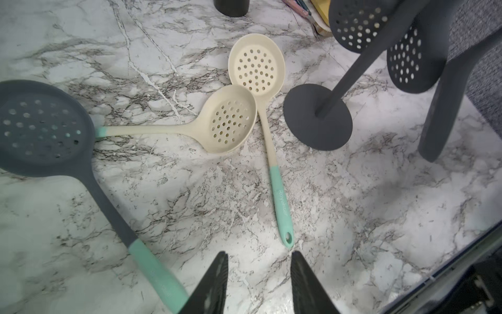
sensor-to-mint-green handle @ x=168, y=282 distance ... 190 mm
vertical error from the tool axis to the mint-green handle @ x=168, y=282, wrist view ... down by 109 mm
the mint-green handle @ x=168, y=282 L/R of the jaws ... left
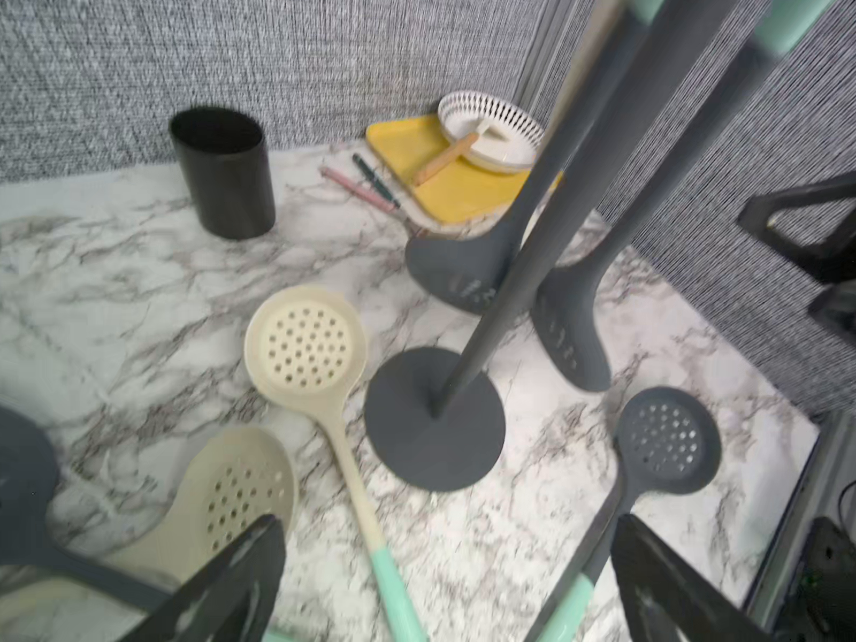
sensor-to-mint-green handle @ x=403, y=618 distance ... 251 mm
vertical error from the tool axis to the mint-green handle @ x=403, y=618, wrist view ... down by 196 mm
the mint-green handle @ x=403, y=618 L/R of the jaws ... left
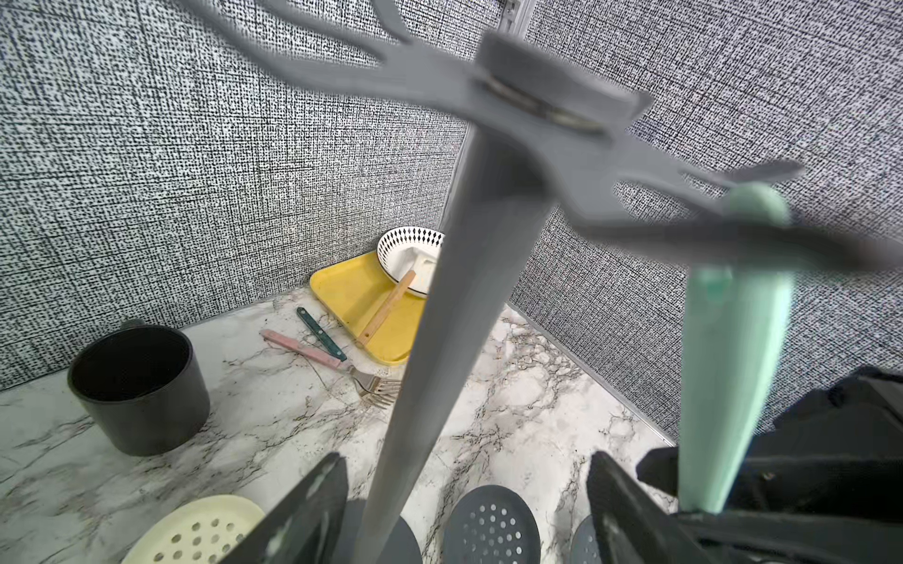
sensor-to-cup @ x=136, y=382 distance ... 314 mm
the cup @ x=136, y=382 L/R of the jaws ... left
